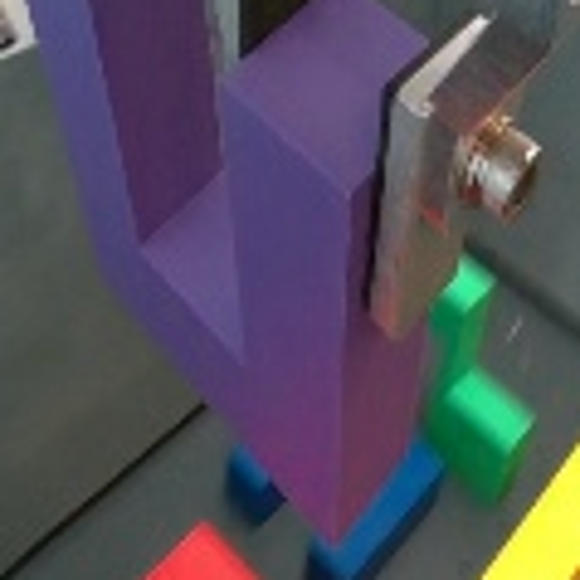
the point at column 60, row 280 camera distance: 47cm
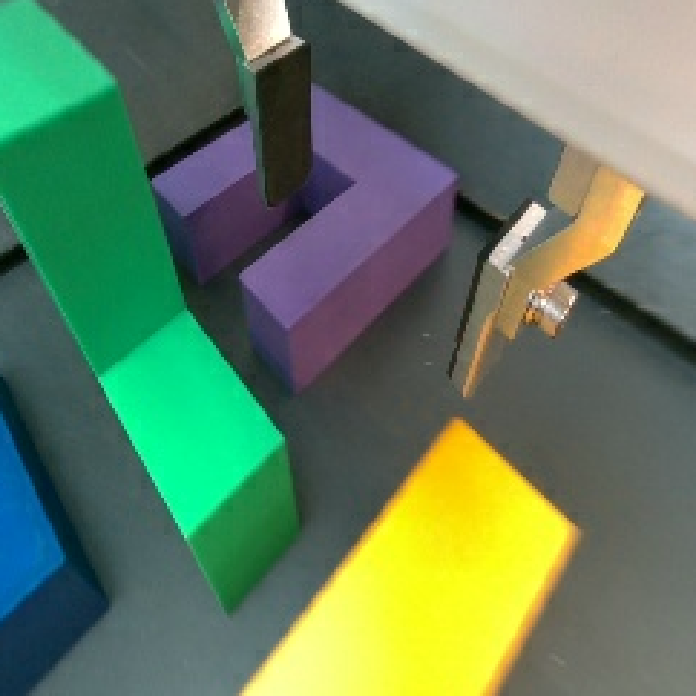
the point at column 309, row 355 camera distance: 17cm
